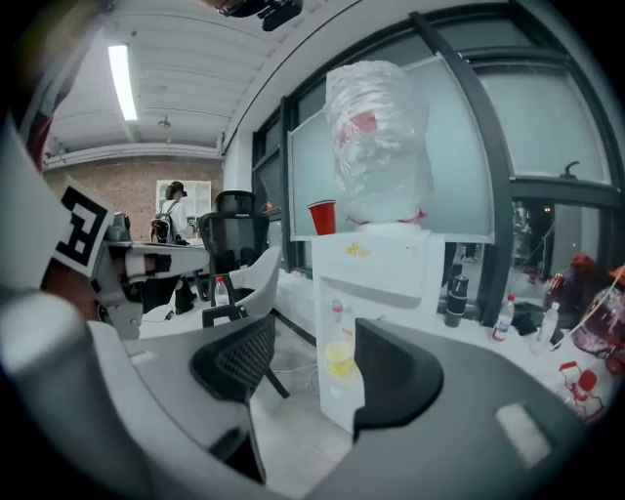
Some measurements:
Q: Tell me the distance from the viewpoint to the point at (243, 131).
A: 192.1 centimetres.
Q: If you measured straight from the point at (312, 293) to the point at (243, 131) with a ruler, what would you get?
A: 267.4 centimetres.
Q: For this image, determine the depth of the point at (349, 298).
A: 36.1 centimetres.
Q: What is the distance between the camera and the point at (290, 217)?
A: 156.9 centimetres.
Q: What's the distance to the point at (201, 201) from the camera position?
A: 230.7 centimetres.
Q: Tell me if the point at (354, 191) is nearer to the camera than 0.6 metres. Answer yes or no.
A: Yes.
